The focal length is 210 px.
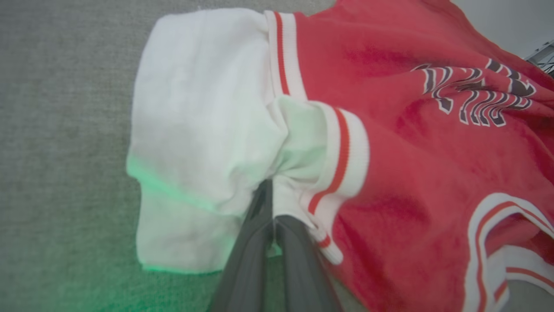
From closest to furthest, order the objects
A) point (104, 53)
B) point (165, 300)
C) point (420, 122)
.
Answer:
point (165, 300)
point (104, 53)
point (420, 122)

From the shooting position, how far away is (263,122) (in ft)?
0.340

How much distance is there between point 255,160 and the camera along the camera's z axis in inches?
3.90

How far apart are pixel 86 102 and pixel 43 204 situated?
0.042m

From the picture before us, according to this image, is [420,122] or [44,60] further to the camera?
[420,122]

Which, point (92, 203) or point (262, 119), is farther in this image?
point (262, 119)

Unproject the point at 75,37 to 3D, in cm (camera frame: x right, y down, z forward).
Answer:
(-9.7, -5.4, 9.6)

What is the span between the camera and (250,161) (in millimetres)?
98

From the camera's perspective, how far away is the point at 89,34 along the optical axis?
9.8cm

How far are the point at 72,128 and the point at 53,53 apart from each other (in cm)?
4.3

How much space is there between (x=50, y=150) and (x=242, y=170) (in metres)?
0.073

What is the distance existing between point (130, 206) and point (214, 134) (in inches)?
1.66

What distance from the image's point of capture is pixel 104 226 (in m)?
0.072

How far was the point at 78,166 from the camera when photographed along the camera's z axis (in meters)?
0.076

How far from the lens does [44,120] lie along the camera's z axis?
0.079m

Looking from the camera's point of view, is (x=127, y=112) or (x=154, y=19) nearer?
(x=127, y=112)

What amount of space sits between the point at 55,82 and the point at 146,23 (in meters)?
0.051

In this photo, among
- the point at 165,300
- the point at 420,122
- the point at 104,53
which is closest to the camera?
the point at 165,300

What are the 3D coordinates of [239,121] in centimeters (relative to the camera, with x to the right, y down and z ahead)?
(-1.8, -1.4, 10.3)

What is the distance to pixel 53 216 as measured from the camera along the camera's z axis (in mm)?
69

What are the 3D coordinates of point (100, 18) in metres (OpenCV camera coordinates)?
(-0.090, -0.067, 0.103)

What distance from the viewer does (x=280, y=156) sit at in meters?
0.102
